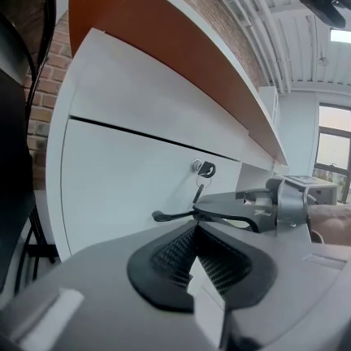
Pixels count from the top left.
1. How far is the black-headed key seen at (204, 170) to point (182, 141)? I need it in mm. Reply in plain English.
A straight line from the black-headed key seen at (204, 170) to point (182, 141) would be 46 mm long.
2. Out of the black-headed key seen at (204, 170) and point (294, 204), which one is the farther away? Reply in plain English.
From the camera's viewpoint, the farther of the black-headed key seen at (204, 170) and point (294, 204) is the black-headed key seen at (204, 170).
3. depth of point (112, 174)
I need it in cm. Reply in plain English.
The estimated depth of point (112, 174) from the camera is 10.9 cm.
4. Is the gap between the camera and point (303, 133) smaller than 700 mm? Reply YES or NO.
NO
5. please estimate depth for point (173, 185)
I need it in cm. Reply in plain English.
The camera is separated from point (173, 185) by 15.6 cm.
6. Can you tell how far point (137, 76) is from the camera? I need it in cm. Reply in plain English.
Relative to the camera, point (137, 76) sits at a depth of 9.3 cm.
